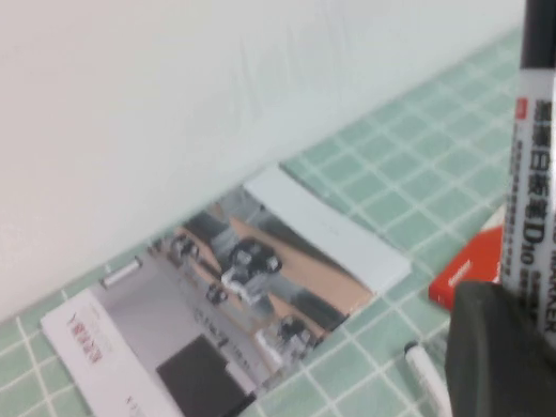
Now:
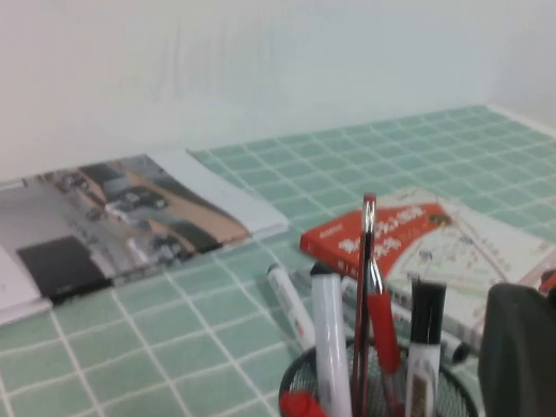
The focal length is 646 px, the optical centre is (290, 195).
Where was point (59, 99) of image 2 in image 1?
[142, 170]
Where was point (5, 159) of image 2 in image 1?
[111, 237]
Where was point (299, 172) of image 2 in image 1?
[405, 170]
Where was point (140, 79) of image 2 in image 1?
[214, 120]
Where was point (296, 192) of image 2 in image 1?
[408, 206]
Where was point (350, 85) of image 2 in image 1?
[439, 29]
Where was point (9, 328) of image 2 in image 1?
out of view
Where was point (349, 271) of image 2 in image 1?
hidden
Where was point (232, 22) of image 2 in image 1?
[294, 26]
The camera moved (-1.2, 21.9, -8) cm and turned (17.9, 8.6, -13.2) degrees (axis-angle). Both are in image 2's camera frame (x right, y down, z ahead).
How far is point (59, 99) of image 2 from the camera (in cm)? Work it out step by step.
Same point in image 1: (142, 170)
Lens distortion: small
With the camera's turn undone = (142, 170) rotated by (-17.9, -8.6, 13.2) degrees = (16, 330)
Shift in y = 330 − 99 = 231 px
Pixels from centre = 330 − 195 = 135 px
Depth = (focal length × move down − pixels from centre × move ahead) / shift = (646 × 21.9 − 135 × (-8)) / 231 = (14147.4 − (-1080)) / 231 = 15227.4 / 231 = 65.9 cm
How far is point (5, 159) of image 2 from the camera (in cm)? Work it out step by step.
Same point in image 1: (111, 237)
Lens distortion: small
With the camera's turn undone = (111, 237) rotated by (-17.9, -8.6, 13.2) degrees = (-45, 397)
Shift in y = 397 − 159 = 238 px
Pixels from centre = 397 − 195 = 202 px
Depth = (focal length × move down − pixels from centre × move ahead) / shift = (646 × 21.9 − 202 × (-8)) / 238 = (14147.4 − (-1616)) / 238 = 15763.4 / 238 = 66.2 cm
